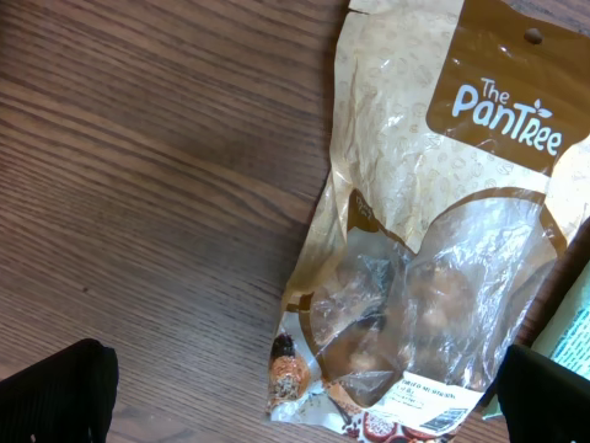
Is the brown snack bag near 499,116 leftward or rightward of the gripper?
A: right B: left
A: right
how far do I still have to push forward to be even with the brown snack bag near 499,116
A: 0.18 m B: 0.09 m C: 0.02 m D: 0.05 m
B: 0.09 m
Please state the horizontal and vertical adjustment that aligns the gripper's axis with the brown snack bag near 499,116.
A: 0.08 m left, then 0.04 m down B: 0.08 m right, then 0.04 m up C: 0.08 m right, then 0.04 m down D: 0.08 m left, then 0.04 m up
B: 0.08 m right, then 0.04 m up
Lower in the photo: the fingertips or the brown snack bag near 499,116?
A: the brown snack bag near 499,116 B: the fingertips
B: the fingertips
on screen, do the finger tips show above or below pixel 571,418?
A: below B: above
B: above
